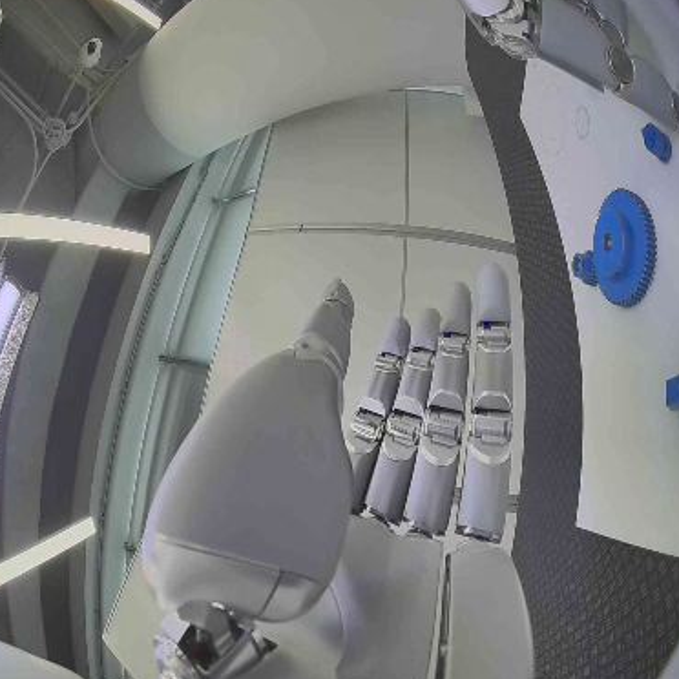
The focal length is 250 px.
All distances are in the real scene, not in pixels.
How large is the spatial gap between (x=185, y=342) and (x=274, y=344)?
112.5 cm

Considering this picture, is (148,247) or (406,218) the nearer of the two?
(406,218)

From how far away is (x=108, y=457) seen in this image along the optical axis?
3.464ft

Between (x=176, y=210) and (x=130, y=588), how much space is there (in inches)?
70.30

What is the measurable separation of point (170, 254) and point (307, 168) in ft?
3.779

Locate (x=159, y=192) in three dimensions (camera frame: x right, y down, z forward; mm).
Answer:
(-1278, -903, 1408)

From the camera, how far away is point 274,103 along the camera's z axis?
3.059 feet

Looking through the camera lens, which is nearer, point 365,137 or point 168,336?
point 365,137

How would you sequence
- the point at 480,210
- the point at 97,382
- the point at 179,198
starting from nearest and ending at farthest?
1. the point at 480,210
2. the point at 97,382
3. the point at 179,198

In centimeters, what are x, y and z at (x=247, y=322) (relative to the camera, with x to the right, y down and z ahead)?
(-39.0, -6.4, 100.8)

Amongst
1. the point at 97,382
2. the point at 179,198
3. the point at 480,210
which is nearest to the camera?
the point at 480,210

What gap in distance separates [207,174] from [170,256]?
672 millimetres

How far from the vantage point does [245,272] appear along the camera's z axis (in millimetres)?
1071

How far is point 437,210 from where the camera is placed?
2.904 ft

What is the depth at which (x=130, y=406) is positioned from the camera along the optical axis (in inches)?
48.83

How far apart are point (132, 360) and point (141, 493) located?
0.770 meters

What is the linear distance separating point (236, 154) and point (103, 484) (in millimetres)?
2403

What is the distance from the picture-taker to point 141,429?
1333mm

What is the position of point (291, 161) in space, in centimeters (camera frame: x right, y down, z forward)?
(-22.8, -73.1, 113.9)

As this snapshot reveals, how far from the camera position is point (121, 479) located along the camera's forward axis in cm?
112.7

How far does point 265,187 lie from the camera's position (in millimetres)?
1152

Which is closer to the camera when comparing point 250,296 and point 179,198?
point 250,296

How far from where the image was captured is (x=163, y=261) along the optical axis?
1.458 m
